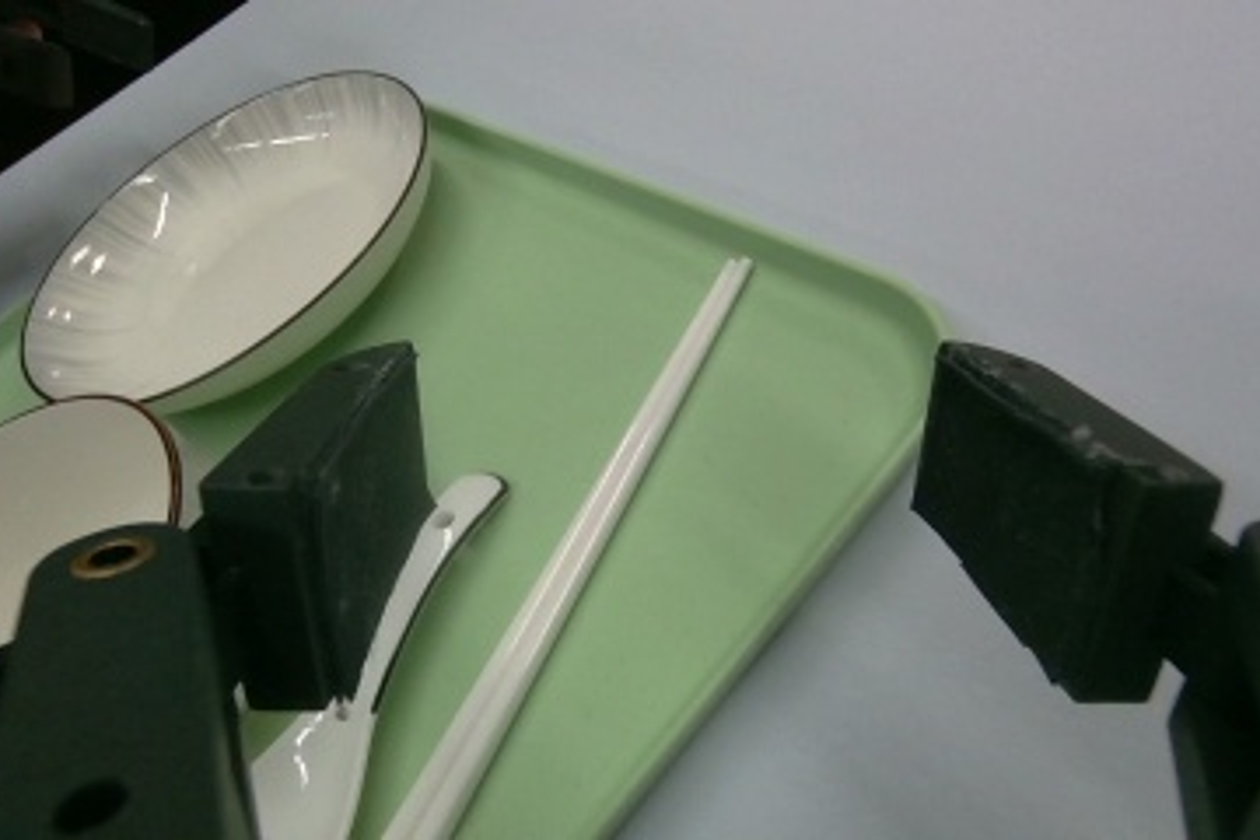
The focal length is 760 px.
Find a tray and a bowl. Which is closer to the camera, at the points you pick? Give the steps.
Tray: at (544, 288), depth ≈ 25.8 cm
Bowl: at (222, 260), depth ≈ 34.2 cm
Comparison: 25.8 < 34.2
Closer to the camera: tray
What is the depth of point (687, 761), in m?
0.160
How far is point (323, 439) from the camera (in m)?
0.080
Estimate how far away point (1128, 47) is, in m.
0.238
